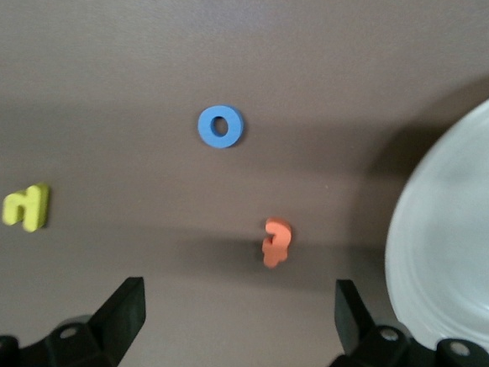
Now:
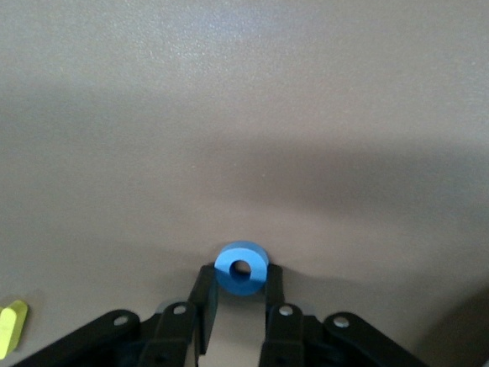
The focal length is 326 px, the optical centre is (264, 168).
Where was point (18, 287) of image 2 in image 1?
[38, 172]
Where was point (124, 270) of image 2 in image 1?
[121, 144]
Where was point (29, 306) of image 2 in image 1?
[50, 187]
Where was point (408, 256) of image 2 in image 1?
[347, 98]
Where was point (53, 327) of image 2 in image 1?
[71, 204]
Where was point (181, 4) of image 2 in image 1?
out of view
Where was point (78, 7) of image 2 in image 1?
out of view
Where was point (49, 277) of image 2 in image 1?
[61, 159]
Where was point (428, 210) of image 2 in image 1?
[359, 55]
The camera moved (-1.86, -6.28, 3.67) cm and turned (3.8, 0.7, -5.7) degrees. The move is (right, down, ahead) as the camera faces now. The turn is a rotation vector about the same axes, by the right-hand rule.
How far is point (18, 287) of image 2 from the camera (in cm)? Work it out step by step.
Match in image 1: (38, 172)
Lens distortion: small
Corrected for the turn = (38, 172) rotated by (-3.8, -0.7, 5.7) degrees = (32, 171)
Disparity in y = 171 - 287 = -116 px
Pixels from centre = 171 - 168 = 3 px
Depth = (focal length × move down - pixels from centre × move ahead) / disparity = (326 × (-6.28) - 3 × 3.67) / (-116) = (-2047.28 - 11.01) / (-116) = -2058.29 / (-116) = 17.7 cm
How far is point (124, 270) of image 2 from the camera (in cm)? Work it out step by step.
Match in image 1: (121, 144)
Lens distortion: small
Corrected for the turn = (121, 144) rotated by (-3.8, -0.7, 5.7) degrees = (119, 151)
Disparity in y = 151 - 270 = -119 px
Pixels from centre = 151 - 168 = -17 px
Depth = (focal length × move down - pixels from centre × move ahead) / disparity = (326 × (-6.28) - (-17) × 3.67) / (-119) = (-2047.28 - (-62.39)) / (-119) = -1984.89 / (-119) = 16.7 cm
